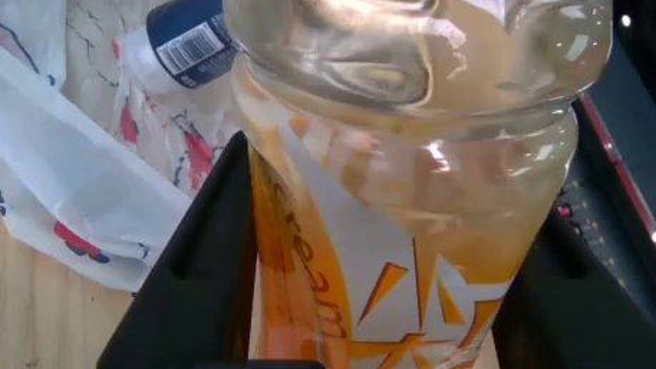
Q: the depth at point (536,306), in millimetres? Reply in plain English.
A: Close to 76 mm.
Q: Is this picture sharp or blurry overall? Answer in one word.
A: Blurry
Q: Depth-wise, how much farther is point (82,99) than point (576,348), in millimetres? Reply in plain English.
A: Looks like 185 mm.
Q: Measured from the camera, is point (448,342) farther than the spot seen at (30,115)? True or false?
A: false
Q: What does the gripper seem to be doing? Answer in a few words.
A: Gripping a plastic bottle
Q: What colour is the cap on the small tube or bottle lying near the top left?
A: The cap looks white.
